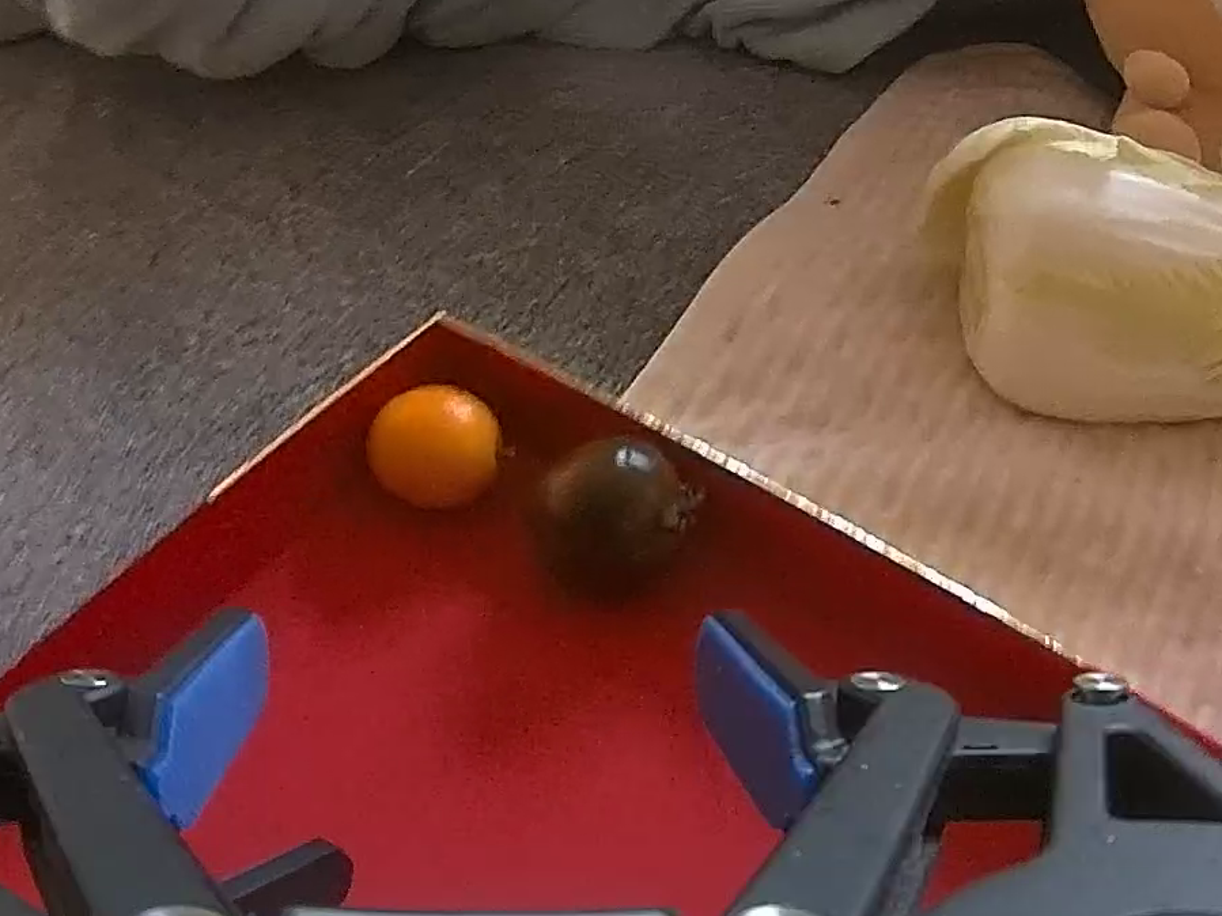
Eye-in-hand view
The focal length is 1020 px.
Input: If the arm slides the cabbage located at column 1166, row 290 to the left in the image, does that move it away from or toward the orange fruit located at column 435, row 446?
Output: toward
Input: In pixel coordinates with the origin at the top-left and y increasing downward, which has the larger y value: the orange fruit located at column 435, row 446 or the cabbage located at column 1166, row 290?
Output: the orange fruit
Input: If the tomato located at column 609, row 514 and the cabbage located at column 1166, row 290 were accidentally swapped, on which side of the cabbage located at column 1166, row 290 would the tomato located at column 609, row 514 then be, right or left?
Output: right
